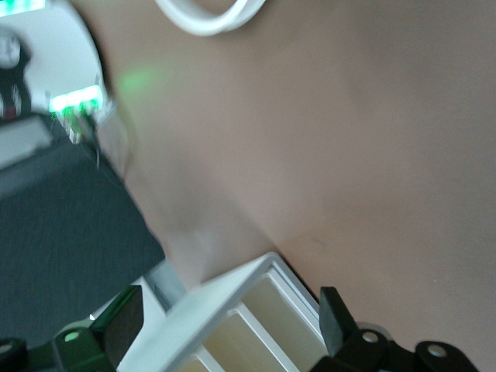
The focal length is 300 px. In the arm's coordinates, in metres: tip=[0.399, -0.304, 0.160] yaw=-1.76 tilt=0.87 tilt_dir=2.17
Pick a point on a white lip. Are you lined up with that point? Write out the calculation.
White lip: at (187, 15)
Where the gripper would land if it went straight down: (359, 168)
Offset right in the image ≈ -0.184 m
Offset up in the image ≈ 0.107 m
Image right, in the arm's axes = (cos(yaw), sin(yaw)) = (cos(-1.76), sin(-1.76)) = (-0.188, -0.982)
Image up, in the arm's axes = (-sin(yaw), cos(yaw)) = (0.982, -0.188)
Move = offset right × image right + offset up × image up = -0.184 × (-0.188, -0.982) + 0.107 × (0.982, -0.188) = (0.140, 0.161) m
Target = tip + move = (0.399, -0.304) + (0.140, 0.161) = (0.539, -0.143) m
Distance to move = √(0.140² + 0.161²) = 0.213 m
Lined up (within 0.02 m)? 0.213 ≥ 0.02, so no
